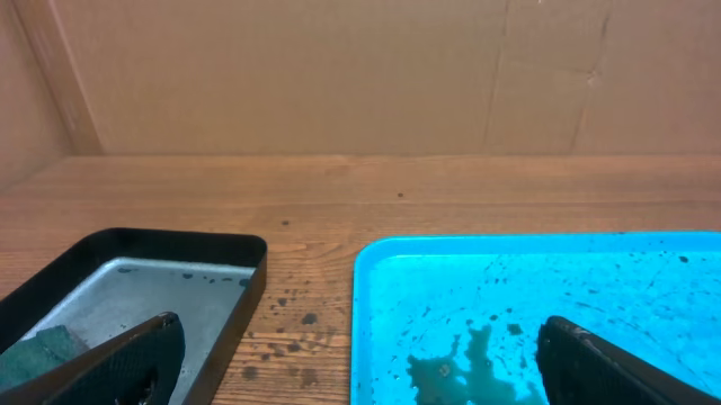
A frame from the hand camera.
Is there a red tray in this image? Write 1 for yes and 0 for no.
0
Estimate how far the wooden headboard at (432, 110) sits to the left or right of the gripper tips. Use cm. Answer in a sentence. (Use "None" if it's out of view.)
None
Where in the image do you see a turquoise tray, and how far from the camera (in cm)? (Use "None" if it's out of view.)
(631, 280), 33.7 centimeters
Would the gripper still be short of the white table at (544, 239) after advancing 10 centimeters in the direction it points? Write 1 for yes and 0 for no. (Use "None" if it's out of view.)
None
